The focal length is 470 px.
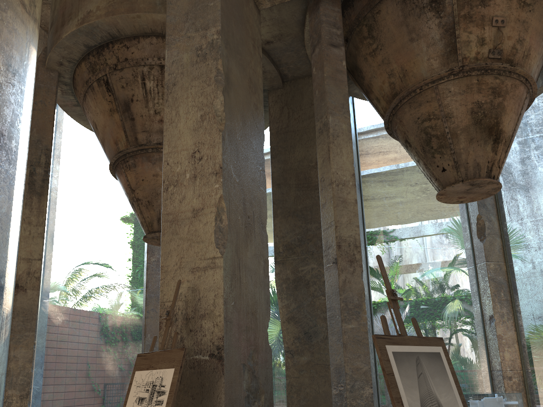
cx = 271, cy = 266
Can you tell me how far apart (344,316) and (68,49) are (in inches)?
233

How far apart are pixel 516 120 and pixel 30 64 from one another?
1069 cm

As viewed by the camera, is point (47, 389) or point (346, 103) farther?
point (47, 389)

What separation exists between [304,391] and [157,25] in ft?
19.4

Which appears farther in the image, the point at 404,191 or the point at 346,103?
the point at 404,191

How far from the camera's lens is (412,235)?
4369 cm

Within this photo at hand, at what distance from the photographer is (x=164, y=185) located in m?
4.34

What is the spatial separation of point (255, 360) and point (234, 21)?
3.47 metres

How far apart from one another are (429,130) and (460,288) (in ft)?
167

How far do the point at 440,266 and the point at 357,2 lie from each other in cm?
4453

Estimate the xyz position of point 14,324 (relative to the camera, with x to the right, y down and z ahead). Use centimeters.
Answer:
(-361, 82, 654)

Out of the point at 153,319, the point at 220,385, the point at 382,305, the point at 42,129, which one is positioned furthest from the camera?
the point at 382,305

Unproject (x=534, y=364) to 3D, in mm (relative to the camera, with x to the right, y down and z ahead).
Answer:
(23165, 8616, 41002)

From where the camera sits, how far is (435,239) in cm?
5476

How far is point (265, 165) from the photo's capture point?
141 feet

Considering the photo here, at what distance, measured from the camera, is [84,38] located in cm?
694

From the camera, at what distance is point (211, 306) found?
3.89 meters

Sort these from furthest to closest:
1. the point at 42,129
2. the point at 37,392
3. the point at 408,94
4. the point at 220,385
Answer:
the point at 37,392, the point at 42,129, the point at 408,94, the point at 220,385

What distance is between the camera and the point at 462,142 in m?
5.89

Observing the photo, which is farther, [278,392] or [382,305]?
[382,305]

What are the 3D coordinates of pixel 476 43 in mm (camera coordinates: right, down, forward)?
(2473, -2683, 5609)

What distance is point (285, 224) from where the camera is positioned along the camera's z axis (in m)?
7.71

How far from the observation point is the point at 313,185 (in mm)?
7675
